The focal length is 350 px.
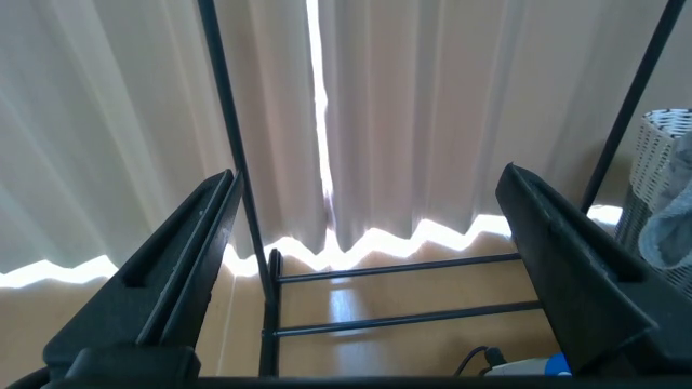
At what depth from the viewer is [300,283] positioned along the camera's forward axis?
992 mm

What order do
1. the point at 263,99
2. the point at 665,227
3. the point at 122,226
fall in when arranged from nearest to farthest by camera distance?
the point at 665,227
the point at 263,99
the point at 122,226

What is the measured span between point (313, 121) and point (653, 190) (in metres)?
0.681

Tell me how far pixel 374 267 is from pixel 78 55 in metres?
0.861

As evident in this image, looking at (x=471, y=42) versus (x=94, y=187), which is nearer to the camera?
(x=471, y=42)

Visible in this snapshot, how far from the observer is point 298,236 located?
3.472 feet

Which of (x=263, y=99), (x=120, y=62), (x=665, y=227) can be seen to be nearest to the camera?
(x=665, y=227)

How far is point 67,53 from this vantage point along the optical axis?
0.721m

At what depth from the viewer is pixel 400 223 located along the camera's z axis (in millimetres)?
1026

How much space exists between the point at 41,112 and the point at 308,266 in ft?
2.395

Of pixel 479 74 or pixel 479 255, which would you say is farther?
pixel 479 255

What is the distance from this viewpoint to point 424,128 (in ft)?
2.790

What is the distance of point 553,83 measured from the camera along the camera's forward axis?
823mm

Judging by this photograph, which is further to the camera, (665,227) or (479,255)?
(479,255)

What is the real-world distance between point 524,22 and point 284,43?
1.660ft

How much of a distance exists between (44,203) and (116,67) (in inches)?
18.50

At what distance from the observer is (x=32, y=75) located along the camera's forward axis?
71.7 cm

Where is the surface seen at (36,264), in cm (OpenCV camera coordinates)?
(-89.4, 21.8, 103.4)

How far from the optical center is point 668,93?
861 millimetres

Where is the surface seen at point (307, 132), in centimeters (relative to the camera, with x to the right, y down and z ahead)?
(-7.3, -13.7, 81.9)

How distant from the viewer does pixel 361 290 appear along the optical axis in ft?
3.161

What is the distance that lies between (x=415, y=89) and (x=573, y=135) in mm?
470

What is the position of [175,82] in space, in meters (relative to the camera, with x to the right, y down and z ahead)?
(-0.348, -0.231, 0.752)
